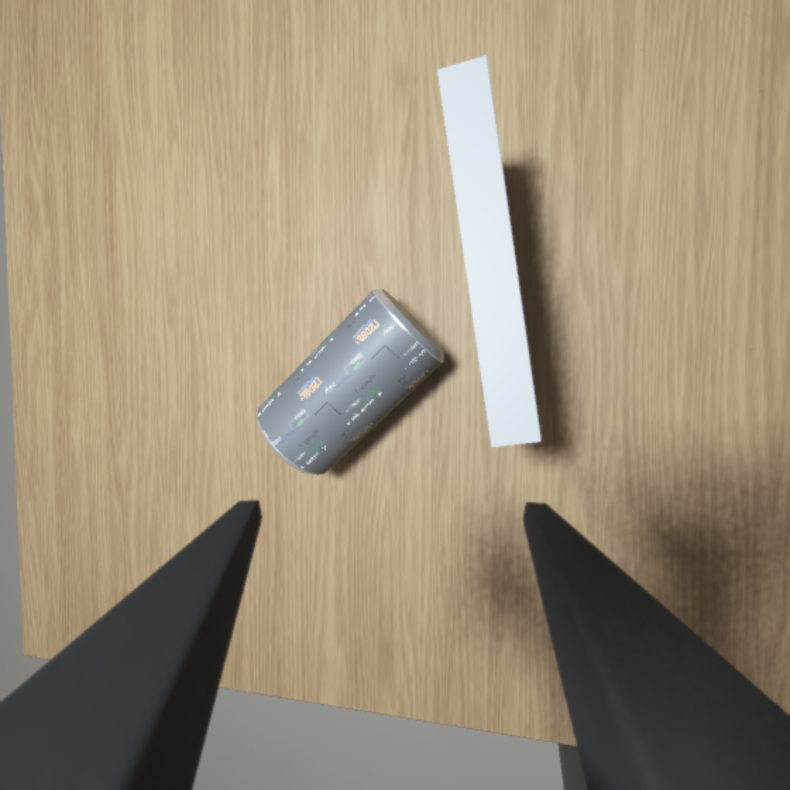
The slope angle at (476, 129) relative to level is 0 degrees.
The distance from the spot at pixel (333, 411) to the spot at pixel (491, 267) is 5.3 inches.
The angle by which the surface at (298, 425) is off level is 4 degrees.
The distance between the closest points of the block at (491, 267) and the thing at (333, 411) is 1.1 inches.
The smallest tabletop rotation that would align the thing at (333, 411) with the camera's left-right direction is 43 degrees.
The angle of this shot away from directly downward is 14 degrees.
